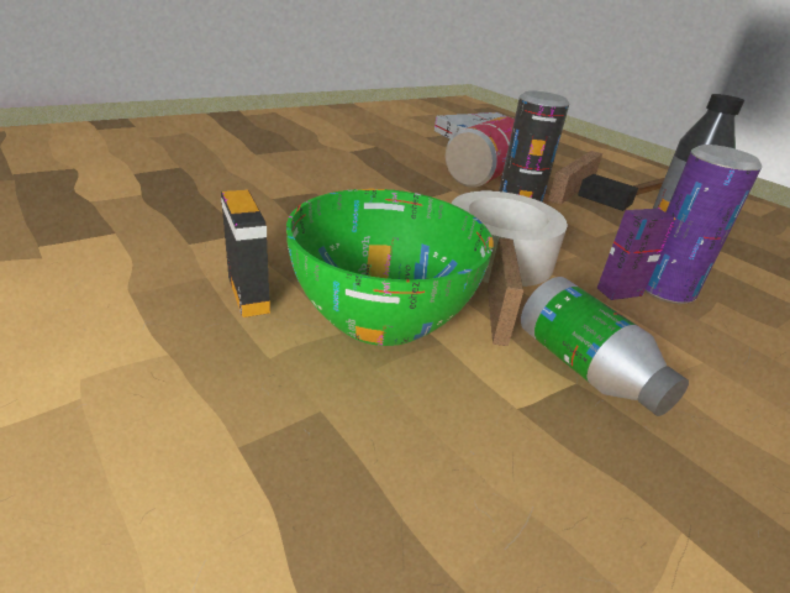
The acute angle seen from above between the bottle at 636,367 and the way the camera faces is 34 degrees.
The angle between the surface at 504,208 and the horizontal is 90 degrees.
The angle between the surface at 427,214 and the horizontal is 83 degrees.
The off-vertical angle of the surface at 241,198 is 90 degrees.
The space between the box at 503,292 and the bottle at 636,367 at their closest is 0.6 centimeters.
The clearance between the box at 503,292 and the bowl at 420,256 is 1.7 centimeters.
